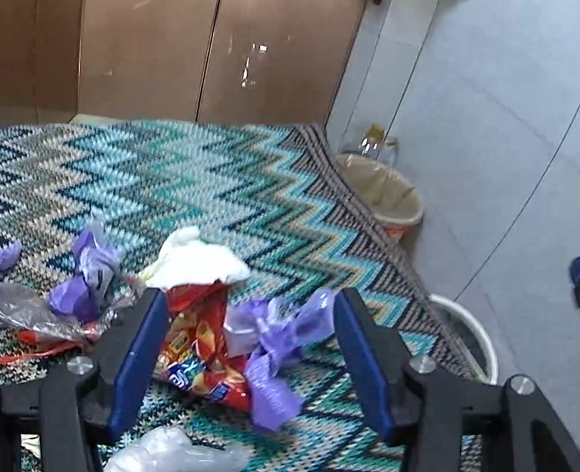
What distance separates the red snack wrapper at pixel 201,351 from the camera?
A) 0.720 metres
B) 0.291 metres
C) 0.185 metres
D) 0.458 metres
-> C
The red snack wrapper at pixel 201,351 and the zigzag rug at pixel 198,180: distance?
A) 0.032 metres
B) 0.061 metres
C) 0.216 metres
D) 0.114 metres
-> C
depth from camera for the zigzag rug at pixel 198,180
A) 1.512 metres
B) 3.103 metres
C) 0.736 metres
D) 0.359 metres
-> D
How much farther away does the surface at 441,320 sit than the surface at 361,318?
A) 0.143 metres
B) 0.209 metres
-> B
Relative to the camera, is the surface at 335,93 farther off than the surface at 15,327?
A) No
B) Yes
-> B
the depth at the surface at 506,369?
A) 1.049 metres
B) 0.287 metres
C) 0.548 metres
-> C
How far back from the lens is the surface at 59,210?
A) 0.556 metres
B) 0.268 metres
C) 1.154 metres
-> B
